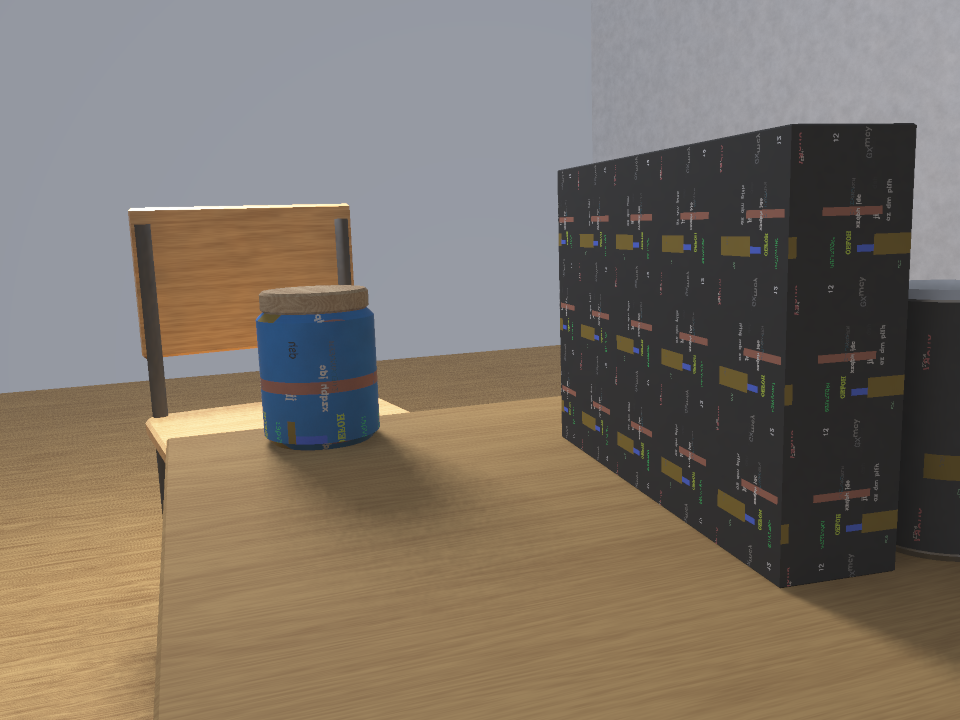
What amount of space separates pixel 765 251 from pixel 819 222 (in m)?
0.02

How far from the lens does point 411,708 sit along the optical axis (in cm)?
27.8

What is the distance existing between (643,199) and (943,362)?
0.557ft

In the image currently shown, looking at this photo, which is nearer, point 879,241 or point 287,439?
point 879,241

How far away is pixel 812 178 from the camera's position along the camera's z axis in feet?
1.09

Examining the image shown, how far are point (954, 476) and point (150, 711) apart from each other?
1425 millimetres

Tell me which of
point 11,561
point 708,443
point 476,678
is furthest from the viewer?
point 11,561

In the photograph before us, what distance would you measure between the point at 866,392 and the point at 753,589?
9.5 cm

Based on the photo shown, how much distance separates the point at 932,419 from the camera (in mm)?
368

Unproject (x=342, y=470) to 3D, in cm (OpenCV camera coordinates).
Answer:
(-9.0, 7.2, 55.1)

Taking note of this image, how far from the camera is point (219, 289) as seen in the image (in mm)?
1622

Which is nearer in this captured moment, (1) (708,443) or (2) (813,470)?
(2) (813,470)

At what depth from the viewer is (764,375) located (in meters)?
0.36

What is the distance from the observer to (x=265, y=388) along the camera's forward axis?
60.7 cm

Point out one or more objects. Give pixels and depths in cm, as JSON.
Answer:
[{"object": "box", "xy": [747, 337], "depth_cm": 36.6}]

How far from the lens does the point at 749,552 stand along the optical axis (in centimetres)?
37.7

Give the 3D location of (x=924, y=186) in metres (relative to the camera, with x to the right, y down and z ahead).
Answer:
(1.952, -0.762, 3.702)

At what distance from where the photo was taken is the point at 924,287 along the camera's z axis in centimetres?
37.5
